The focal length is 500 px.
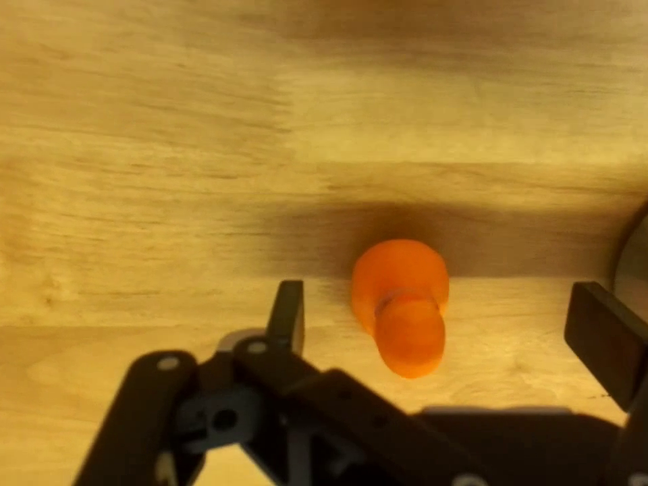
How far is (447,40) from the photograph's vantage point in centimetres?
15.1

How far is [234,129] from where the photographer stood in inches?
6.60

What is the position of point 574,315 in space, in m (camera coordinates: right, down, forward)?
(0.079, 0.023, 0.154)

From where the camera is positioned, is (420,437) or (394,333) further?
(394,333)

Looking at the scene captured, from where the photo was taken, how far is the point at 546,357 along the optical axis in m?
0.220

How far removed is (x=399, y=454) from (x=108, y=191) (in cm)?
14.8

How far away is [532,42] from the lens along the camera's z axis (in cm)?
15.1

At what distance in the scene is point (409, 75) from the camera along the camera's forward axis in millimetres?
157

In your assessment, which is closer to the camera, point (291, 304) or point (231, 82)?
point (291, 304)

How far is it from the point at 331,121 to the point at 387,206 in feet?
0.125

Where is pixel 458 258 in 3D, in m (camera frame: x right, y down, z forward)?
(0.053, 0.006, 0.193)

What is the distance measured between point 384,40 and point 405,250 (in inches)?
2.75

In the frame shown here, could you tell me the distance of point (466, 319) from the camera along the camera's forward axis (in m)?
0.209

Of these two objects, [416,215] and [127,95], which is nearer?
[127,95]

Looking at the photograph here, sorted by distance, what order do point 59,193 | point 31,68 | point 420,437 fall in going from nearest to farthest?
point 420,437 → point 31,68 → point 59,193

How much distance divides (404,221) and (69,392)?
177 millimetres

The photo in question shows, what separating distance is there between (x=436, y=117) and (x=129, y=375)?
0.394 ft

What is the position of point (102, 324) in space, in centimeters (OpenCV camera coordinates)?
(-9.4, 3.5, 21.5)

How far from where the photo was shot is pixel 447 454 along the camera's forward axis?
0.238 feet

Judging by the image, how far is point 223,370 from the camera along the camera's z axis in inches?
4.49

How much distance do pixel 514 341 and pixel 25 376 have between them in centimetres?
22.2

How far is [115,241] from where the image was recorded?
19.2 centimetres

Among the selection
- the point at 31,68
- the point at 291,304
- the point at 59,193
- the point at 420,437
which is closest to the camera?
the point at 420,437
